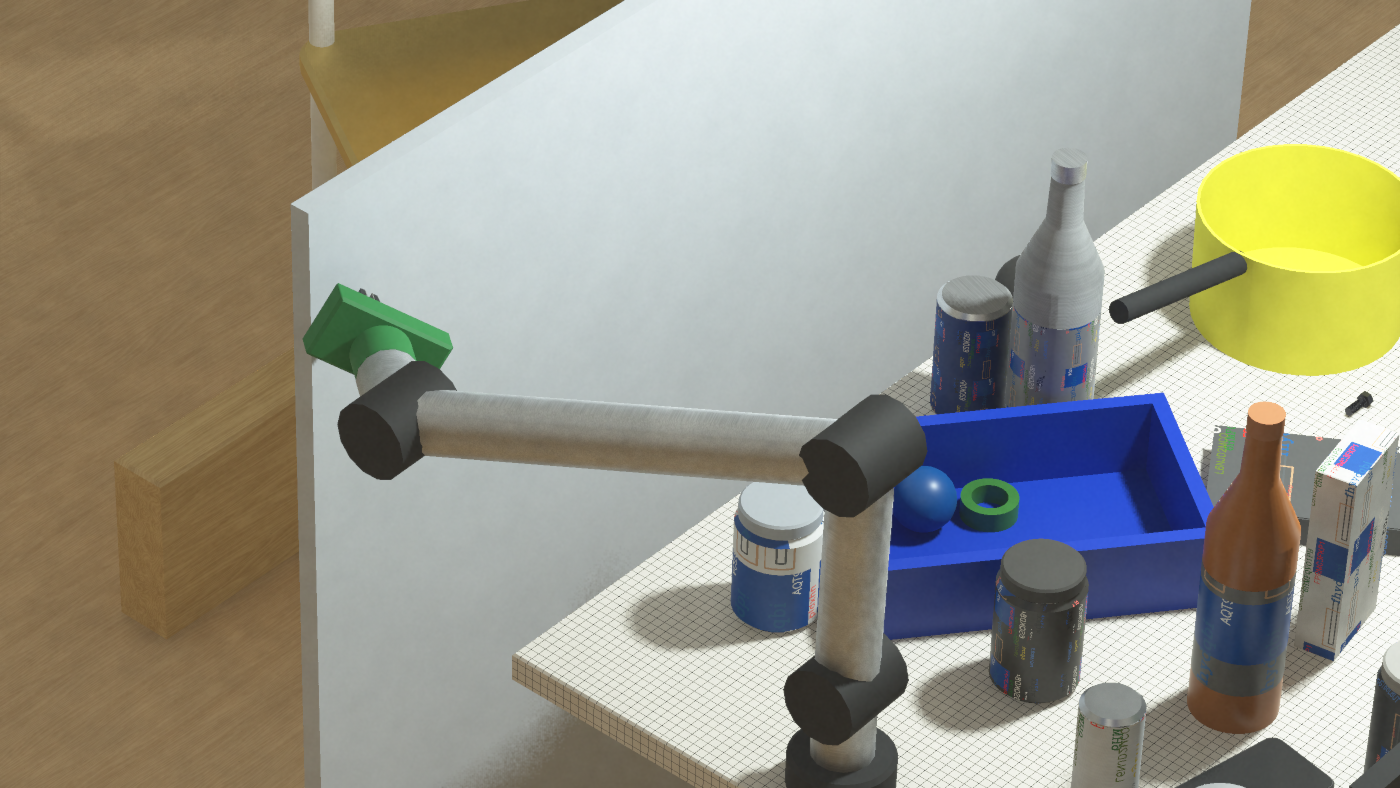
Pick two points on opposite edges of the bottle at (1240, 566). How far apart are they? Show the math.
Real size ≈ 7.4 cm
Edge pixels: (1202, 562), (1295, 572)
Size in the image = √((1295 - 1202)² + (572 - 562)²) = 94 px
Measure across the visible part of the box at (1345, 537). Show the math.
Real size ≈ 20.5 cm
Edge pixels: (1329, 659), (1361, 420)
Size in the image = √((1361 - 1329)² + (659 - 420)²) = 241 px
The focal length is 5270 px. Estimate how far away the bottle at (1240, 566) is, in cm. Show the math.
Depth = focal length × real size / size in the image = 5270 × 7.4 / 94 = 414.9 cm
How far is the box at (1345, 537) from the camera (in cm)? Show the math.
Depth = focal length × real size / size in the image = 5270 × 20.5 / 241 = 448.3 cm
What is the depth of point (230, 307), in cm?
617.1
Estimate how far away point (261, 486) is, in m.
5.700
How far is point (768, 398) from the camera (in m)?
4.943
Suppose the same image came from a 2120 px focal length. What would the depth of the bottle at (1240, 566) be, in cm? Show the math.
Depth = focal length × real size / size in the image = 2120 × 7.4 / 94 = 166.9 cm
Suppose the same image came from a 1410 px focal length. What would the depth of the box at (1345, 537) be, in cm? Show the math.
Depth = focal length × real size / size in the image = 1410 × 20.5 / 241 = 119.9 cm
